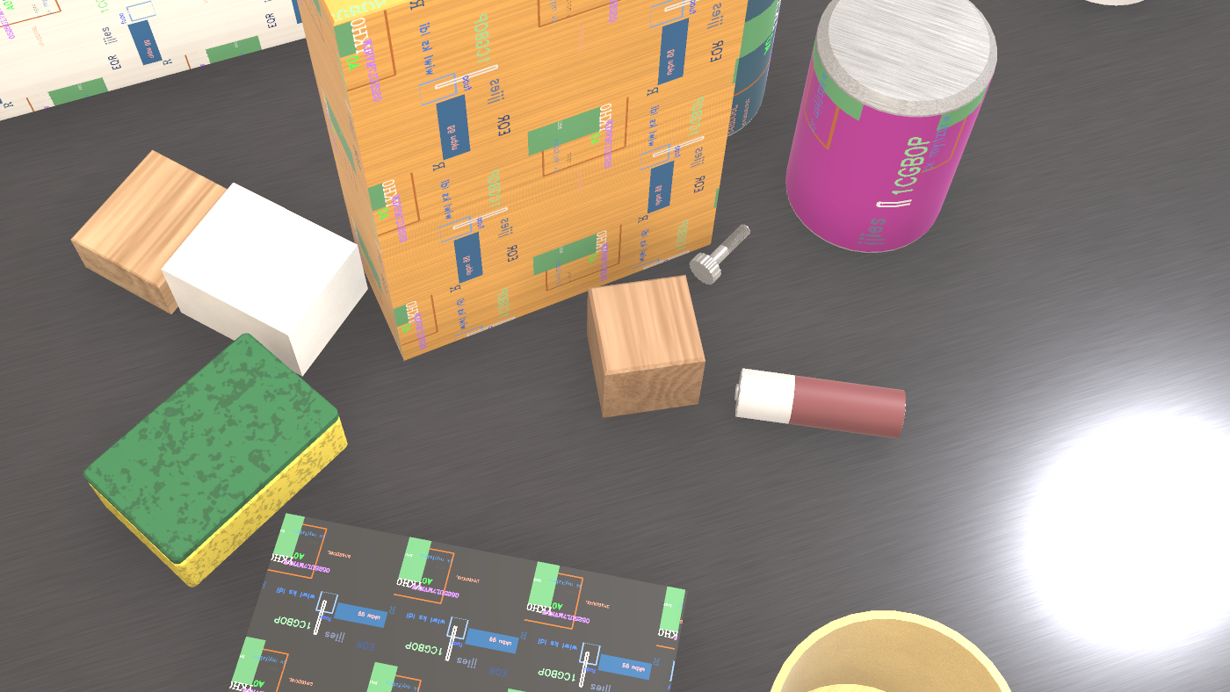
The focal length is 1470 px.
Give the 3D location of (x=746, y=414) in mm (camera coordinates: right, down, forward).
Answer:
(56, 29, 625)

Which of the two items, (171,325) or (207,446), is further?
(171,325)

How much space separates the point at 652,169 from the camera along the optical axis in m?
0.603

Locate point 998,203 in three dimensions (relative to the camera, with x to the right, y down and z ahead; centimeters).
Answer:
(18.1, -6.7, 69.5)

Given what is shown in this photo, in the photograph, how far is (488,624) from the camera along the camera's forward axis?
0.558 meters

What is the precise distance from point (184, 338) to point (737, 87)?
0.273 m

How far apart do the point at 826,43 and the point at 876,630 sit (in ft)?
0.780

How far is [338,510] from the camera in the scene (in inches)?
24.09

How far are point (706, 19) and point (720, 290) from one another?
0.537ft

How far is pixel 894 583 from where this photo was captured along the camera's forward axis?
603 millimetres

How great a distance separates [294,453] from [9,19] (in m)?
0.244

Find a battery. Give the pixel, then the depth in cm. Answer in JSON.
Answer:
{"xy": [820, 403], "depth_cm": 61.9}

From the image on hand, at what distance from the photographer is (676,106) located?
1.879ft

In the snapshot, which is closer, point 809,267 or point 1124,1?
point 809,267

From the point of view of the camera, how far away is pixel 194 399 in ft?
1.962

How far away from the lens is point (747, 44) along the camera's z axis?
649mm

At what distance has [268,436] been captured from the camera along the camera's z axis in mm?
591

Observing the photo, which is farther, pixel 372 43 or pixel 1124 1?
pixel 1124 1

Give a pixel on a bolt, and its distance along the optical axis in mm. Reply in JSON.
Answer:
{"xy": [712, 262], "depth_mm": 659}
